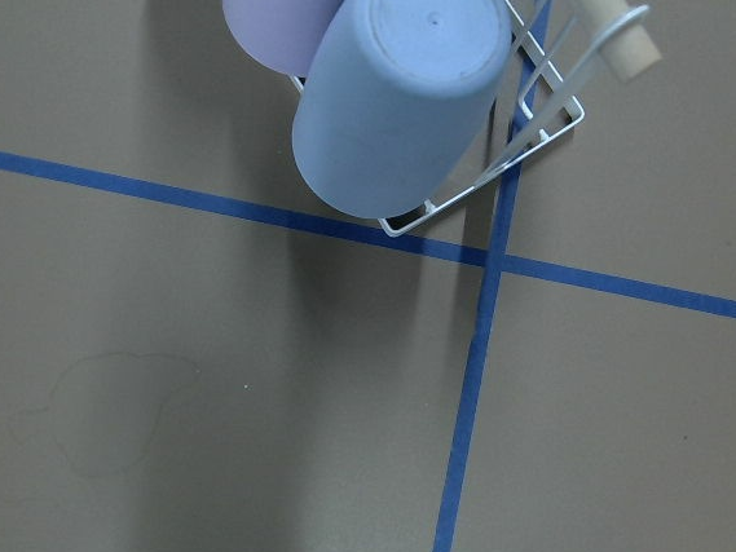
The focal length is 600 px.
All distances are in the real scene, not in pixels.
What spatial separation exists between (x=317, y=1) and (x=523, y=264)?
0.197 meters

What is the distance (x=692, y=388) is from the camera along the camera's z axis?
0.369 metres

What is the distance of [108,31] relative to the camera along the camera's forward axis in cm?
35.5

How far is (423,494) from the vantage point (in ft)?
1.158

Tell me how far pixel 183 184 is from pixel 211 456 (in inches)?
6.34

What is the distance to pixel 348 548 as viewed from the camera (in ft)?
1.148

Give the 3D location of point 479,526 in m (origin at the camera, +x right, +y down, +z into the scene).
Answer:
(0.066, 0.148, 0.354)

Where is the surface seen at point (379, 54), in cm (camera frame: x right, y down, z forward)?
(0.4, -7.5, 20.3)

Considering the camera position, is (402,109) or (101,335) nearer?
(402,109)

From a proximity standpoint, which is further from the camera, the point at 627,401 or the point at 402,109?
the point at 627,401

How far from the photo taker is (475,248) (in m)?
0.366

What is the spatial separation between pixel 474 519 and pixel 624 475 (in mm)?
95

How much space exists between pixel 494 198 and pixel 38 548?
337 mm

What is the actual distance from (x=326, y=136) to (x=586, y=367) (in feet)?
0.727

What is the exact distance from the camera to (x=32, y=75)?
351 mm

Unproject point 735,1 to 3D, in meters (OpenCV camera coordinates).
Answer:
(0.238, -0.178, 0.389)

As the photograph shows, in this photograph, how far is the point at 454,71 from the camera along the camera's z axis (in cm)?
20.6

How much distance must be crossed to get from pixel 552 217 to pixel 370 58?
0.201 metres

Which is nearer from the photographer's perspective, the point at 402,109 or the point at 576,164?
the point at 402,109

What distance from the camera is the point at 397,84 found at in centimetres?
20.6

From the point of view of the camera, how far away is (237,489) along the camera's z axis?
0.345 metres
